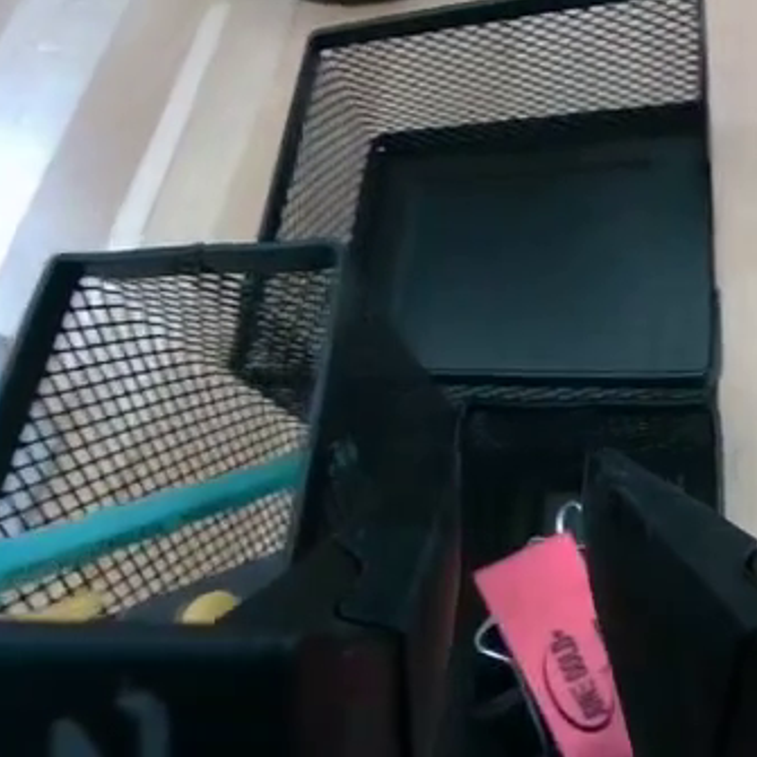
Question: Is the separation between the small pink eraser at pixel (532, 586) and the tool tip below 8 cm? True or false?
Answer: True.

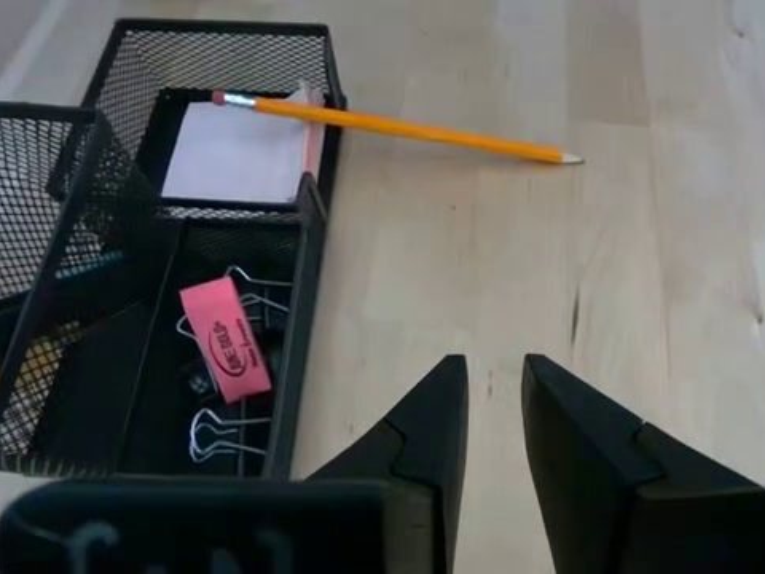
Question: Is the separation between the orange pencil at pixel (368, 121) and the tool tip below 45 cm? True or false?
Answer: True.

